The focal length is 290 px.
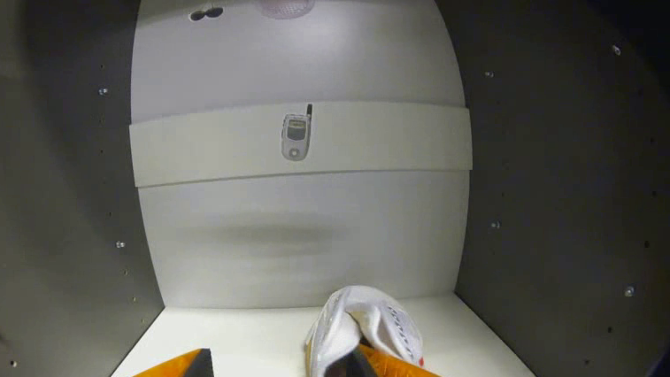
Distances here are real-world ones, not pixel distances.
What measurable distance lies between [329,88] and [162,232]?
229 mm

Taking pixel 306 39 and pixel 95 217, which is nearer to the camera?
pixel 95 217

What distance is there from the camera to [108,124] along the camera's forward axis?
0.647 feet

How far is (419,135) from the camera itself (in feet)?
0.883

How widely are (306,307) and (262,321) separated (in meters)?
0.053

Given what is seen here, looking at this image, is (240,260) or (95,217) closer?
(95,217)

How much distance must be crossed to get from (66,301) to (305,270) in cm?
21.9

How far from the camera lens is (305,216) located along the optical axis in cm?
26.7

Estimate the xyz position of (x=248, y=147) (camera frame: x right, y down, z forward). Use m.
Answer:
(-0.076, -0.044, 0.252)

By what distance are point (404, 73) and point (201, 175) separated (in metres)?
0.227

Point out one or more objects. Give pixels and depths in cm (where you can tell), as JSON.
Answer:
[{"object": "side walls", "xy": [10, 237]}, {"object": "lighter horizontal band", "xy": [381, 140]}, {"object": "shoe cabinet", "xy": [240, 343], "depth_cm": 20.3}, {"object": "back wall", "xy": [297, 237], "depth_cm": 27.0}]

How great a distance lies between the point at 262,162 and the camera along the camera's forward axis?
25.6 cm

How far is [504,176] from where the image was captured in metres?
0.218

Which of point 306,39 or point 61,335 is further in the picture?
point 306,39

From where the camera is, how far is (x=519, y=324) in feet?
0.571

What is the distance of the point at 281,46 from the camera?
0.246 meters

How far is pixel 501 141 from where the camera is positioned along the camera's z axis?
0.719 feet

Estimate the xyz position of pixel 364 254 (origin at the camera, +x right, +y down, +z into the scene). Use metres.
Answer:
(0.030, 0.074, 0.281)
